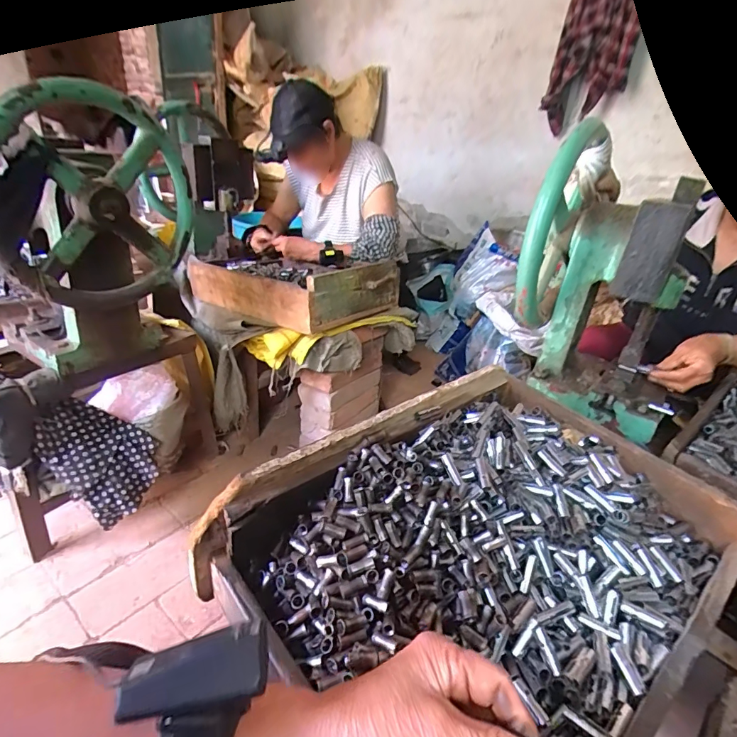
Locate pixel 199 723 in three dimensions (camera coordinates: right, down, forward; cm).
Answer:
(-8.2, 17.2, 21.1)

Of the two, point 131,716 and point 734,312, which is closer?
point 131,716

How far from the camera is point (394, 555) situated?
41.9 cm

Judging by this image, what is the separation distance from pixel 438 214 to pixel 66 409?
6.585 feet

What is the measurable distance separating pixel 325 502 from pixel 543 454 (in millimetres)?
264

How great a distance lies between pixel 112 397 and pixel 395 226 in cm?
91.0

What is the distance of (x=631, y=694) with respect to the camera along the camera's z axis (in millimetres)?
377

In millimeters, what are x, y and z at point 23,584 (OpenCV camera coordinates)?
(-669, 420, 850)

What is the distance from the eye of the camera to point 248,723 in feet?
0.76

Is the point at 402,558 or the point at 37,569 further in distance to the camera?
the point at 37,569

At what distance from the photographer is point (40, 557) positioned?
2.868 feet

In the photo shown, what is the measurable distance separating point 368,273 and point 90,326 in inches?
23.70

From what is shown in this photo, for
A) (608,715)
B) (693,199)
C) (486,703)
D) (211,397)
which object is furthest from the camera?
(211,397)

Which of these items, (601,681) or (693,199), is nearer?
(601,681)

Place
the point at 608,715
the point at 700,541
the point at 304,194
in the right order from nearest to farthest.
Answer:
1. the point at 608,715
2. the point at 700,541
3. the point at 304,194

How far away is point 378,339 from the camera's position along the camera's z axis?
1.26 metres

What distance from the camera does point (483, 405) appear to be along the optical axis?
0.59 meters

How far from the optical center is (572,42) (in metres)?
1.63

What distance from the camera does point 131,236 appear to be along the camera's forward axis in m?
0.75

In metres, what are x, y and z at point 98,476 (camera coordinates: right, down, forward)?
(-0.520, 0.208, 0.842)

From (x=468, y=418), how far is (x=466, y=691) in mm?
364

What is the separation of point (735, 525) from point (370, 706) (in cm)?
49.3

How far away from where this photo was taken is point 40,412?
2.631ft
